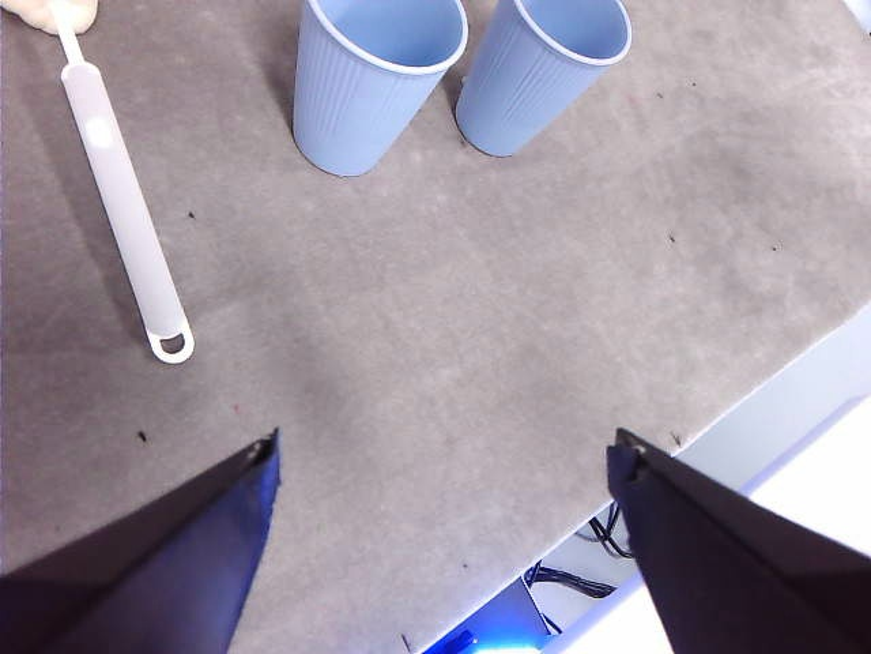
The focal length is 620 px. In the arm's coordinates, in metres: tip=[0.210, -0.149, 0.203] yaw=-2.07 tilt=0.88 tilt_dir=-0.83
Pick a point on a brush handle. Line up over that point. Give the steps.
Brush handle: at (120, 210)
Where the gripper would land: (296, 554)
Offset right in the picture ≈ -0.105 m
Offset up in the picture ≈ 0.153 m
Picture right, in the arm's axes = (cos(yaw), sin(yaw)) = (cos(-2.07), sin(-2.07)) = (-0.479, -0.878)
Picture up, in the arm's axes = (-sin(yaw), cos(yaw)) = (0.878, -0.479)
Move = offset right * picture right + offset up * picture up = -0.105 * (-0.479, -0.878) + 0.153 * (0.878, -0.479) = (0.185, 0.019) m
Target = tip + move = (0.210, -0.149) + (0.185, 0.019) = (0.395, -0.130) m
Length of the move = sqrt(0.185^2 + 0.019^2) = 0.186 m
Lined up already (within 0.02 m)? 0.186 >= 0.02, so no
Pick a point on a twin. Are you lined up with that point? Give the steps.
Twin: at (361, 89)
Where the gripper would land: (296, 554)
Offset right in the picture ≈ -0.005 m, after correcting for the viewing angle (in raw pixels, the point is right of the landing spot)
Offset up in the picture ≈ 0.206 m
Picture right, in the arm's axes = (cos(yaw), sin(yaw)) = (cos(-2.07), sin(-2.07)) = (-0.479, -0.878)
Picture up, in the arm's axes = (-sin(yaw), cos(yaw)) = (0.878, -0.479)
Move = offset right * picture right + offset up * picture up = -0.005 * (-0.479, -0.878) + 0.206 * (0.878, -0.479) = (0.183, -0.094) m
Target = tip + move = (0.210, -0.149) + (0.183, -0.094) = (0.393, -0.243) m
Length of the move = sqrt(0.183^2 + (-0.094)^2) = 0.206 m
Lined up (within 0.02 m)? 0.206 >= 0.02, so no
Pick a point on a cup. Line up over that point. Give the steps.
Cup: at (534, 75)
Where the gripper would land: (296, 554)
Offset right in the picture ≈ 0.093 m
Offset up in the picture ≈ 0.251 m
Picture right, in the arm's axes = (cos(yaw), sin(yaw)) = (cos(-2.07), sin(-2.07)) = (-0.479, -0.878)
Picture up, in the arm's axes = (-sin(yaw), cos(yaw)) = (0.878, -0.479)
Move = offset right * picture right + offset up * picture up = 0.093 * (-0.479, -0.878) + 0.251 * (0.878, -0.479) = (0.176, -0.202) m
Target = tip + move = (0.210, -0.149) + (0.176, -0.202) = (0.386, -0.351) m
Length of the move = sqrt(0.176^2 + (-0.202)^2) = 0.268 m
Lined up already (within 0.02 m)? 0.268 >= 0.02, so no
